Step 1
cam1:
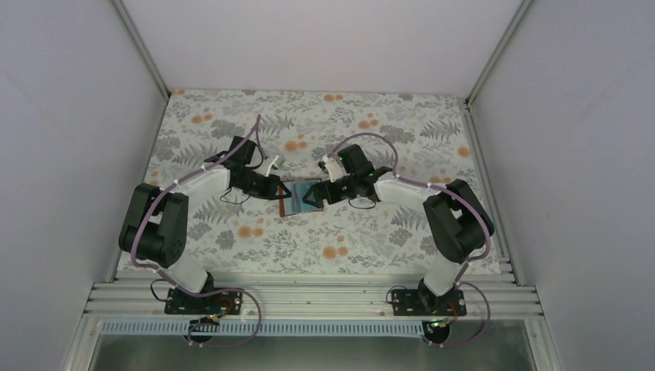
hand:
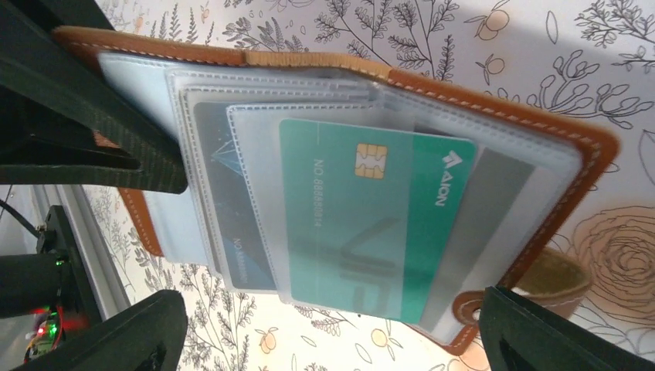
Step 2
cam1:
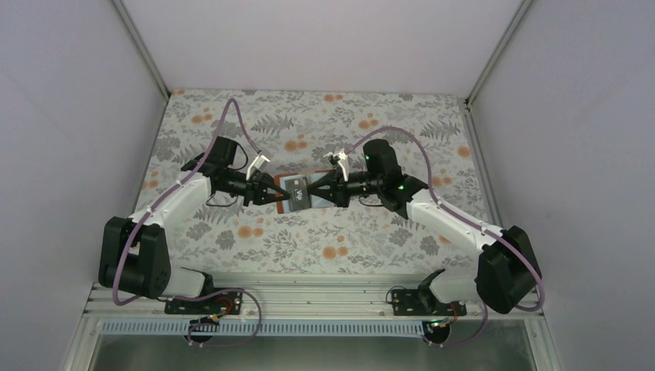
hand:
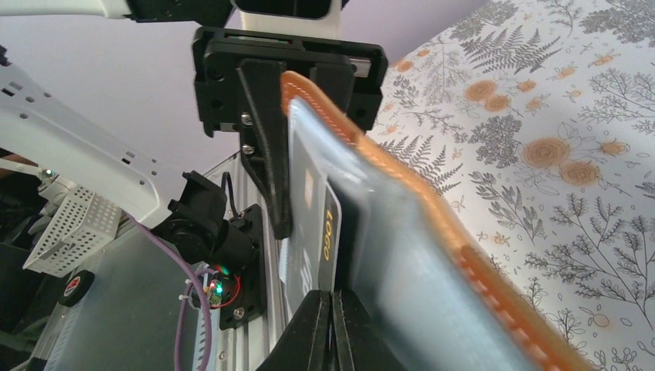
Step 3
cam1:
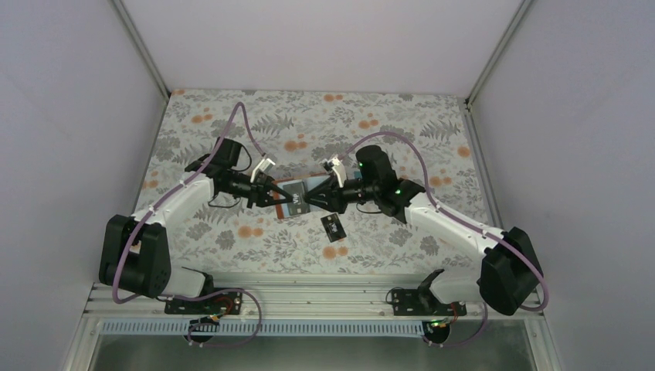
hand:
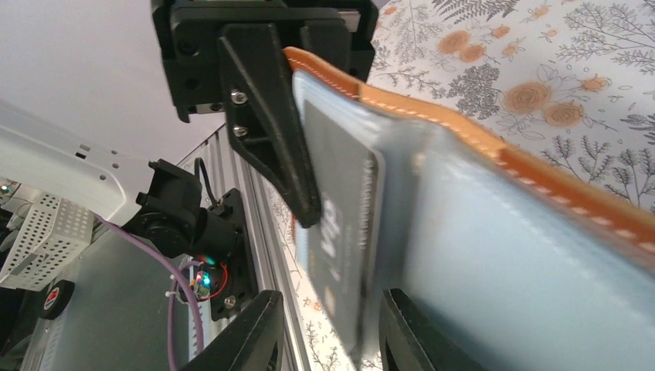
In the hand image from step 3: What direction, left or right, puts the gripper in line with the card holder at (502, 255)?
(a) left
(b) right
b
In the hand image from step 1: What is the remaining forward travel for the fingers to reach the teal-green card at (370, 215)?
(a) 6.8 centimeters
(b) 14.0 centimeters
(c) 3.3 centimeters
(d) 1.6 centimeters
d
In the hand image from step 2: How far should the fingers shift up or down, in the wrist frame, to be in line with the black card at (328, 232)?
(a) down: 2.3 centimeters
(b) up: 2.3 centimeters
b
